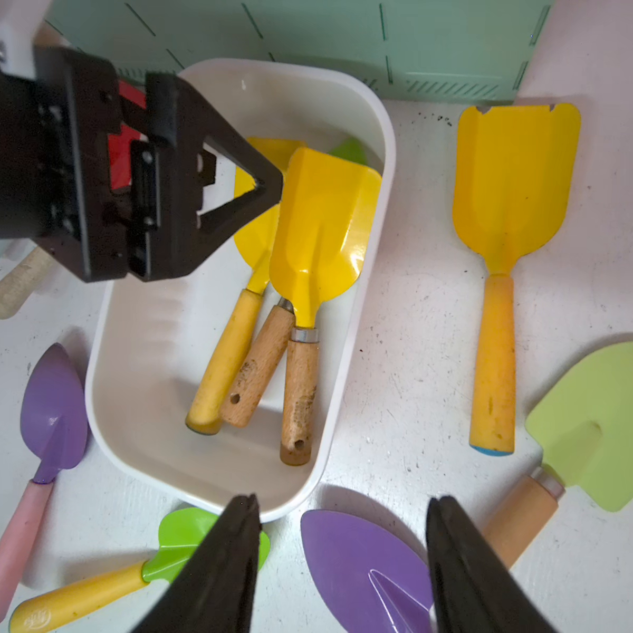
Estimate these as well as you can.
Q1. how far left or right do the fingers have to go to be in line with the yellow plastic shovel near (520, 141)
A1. Around 0.110 metres to the right.

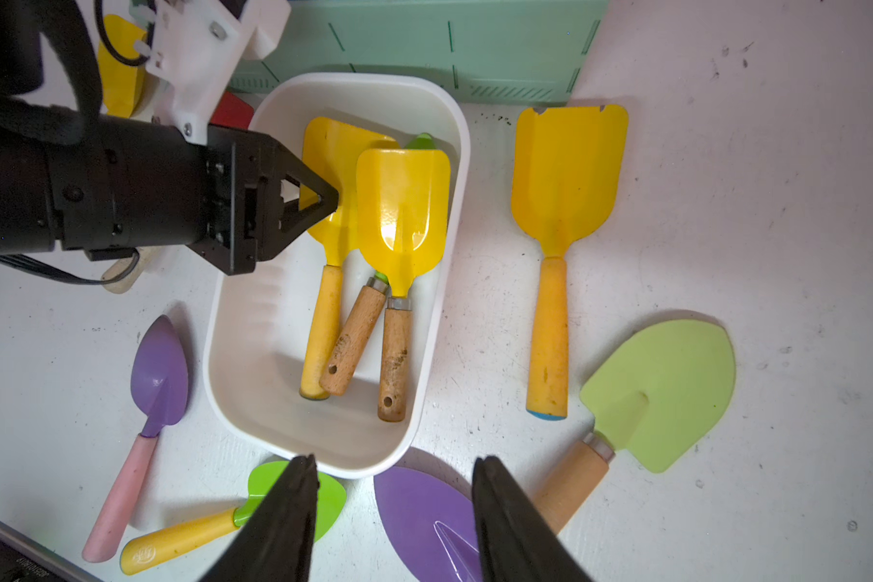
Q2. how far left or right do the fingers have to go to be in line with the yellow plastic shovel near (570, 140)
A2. Around 0.122 metres to the right.

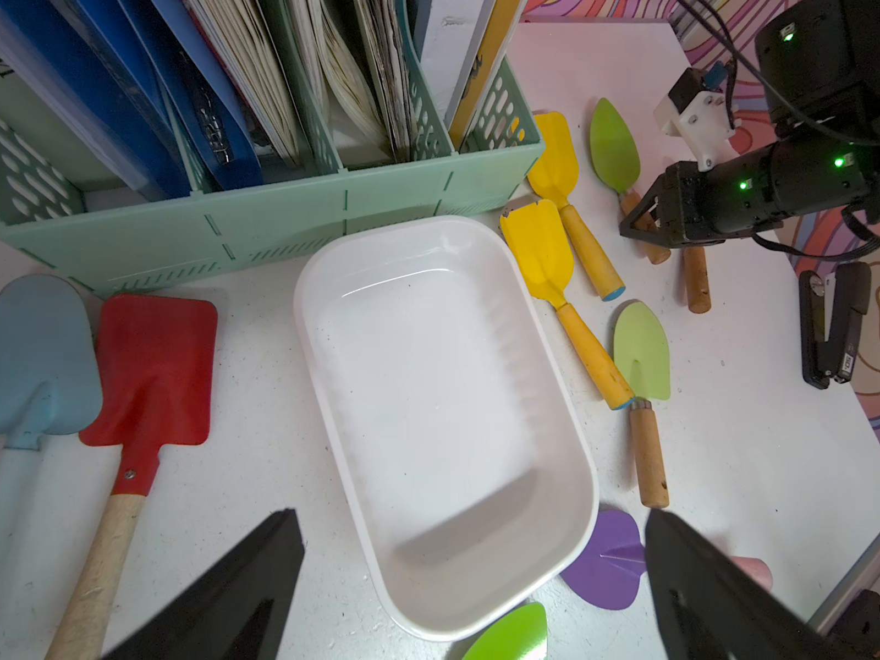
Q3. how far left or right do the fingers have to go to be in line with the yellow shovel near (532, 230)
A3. Around 0.062 metres to the right.

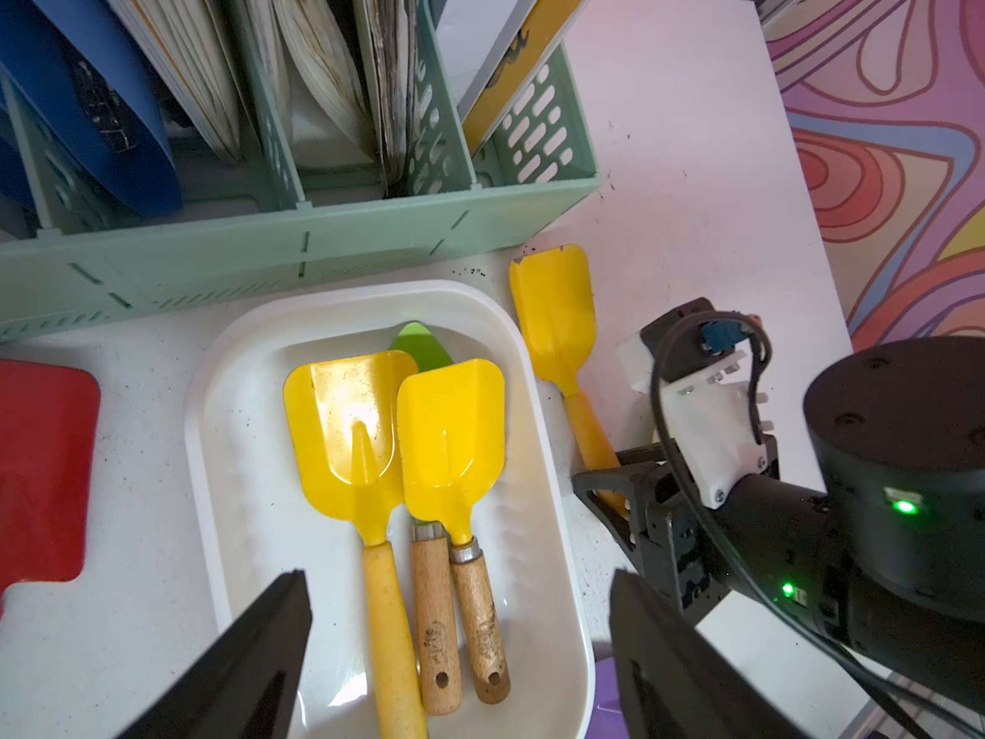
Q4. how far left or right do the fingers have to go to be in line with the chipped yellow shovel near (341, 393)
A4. Around 0.063 metres to the left.

